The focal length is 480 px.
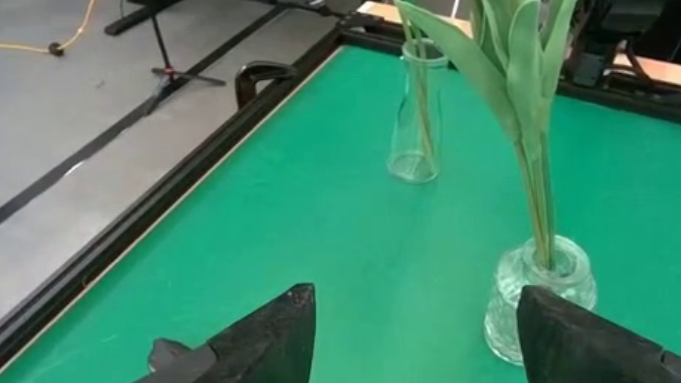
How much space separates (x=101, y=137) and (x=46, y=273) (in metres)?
0.702

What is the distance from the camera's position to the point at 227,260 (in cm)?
45.4

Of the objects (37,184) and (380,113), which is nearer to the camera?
(380,113)

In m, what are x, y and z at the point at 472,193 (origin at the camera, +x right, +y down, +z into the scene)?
(0.144, 0.003, 0.517)

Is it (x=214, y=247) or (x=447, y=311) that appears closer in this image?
(x=447, y=311)

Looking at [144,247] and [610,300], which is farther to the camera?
[144,247]

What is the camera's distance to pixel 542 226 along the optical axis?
0.302 meters

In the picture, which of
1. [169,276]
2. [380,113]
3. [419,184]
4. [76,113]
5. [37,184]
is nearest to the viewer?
[169,276]

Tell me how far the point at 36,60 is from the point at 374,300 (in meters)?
2.706

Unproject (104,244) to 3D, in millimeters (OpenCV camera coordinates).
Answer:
(-218, 49, 452)

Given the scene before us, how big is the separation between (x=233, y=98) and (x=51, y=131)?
75.7 centimetres

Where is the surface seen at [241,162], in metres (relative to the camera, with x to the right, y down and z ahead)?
(-0.113, -0.032, 0.561)

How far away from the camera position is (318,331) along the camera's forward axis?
0.395 meters

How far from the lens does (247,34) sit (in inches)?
105.56

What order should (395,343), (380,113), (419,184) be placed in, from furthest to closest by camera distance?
1. (380,113)
2. (419,184)
3. (395,343)

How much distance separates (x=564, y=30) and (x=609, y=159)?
0.373 meters

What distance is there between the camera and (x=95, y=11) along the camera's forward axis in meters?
2.921

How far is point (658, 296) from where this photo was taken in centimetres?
41.1

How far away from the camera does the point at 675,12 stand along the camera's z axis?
798 millimetres

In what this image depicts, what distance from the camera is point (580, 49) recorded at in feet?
2.072

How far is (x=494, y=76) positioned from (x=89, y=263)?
0.377m

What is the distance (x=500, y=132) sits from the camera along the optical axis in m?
0.596

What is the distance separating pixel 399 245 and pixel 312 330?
36.9cm
